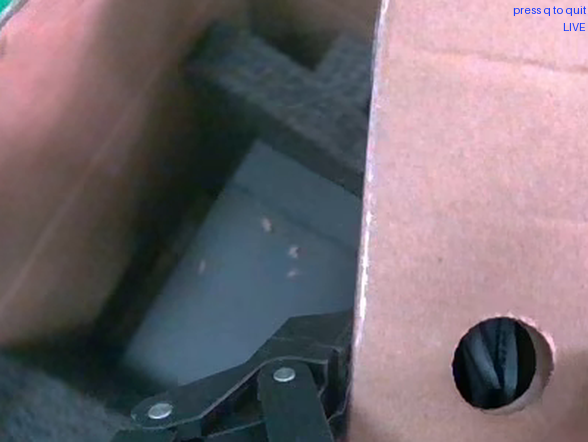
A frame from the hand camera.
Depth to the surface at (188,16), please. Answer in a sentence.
The surface at (188,16) appears at a camera distance of 17.2 inches.
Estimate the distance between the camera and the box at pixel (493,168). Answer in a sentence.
The estimated depth of the box at pixel (493,168) from the camera is 4.9 inches.
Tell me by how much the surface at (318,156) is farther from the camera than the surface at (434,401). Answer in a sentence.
The depth offset of the surface at (318,156) relative to the surface at (434,401) is 13.8 inches.
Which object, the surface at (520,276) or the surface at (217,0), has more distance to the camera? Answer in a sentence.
Comparing the surface at (520,276) with the surface at (217,0), the object at greater depth is the surface at (217,0).
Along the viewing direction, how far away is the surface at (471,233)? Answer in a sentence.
Measured from the camera, the surface at (471,233) is 4.9 inches away.
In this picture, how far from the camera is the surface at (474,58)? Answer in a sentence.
From the lens, the surface at (474,58) is about 5.0 inches away.
